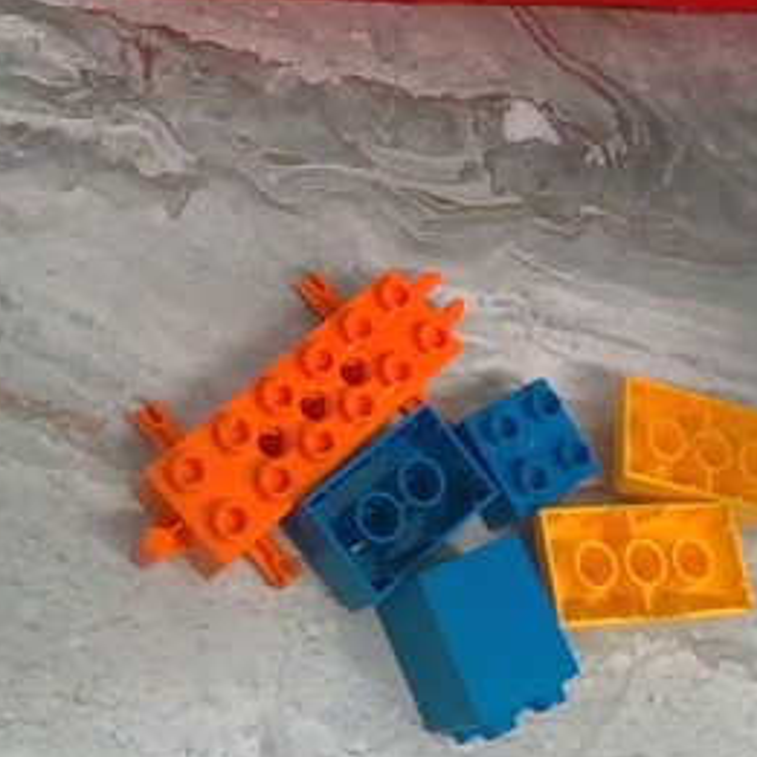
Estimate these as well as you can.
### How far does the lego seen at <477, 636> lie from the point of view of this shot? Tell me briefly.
280 mm or so.

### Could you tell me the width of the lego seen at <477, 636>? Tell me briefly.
Close to 41 mm.

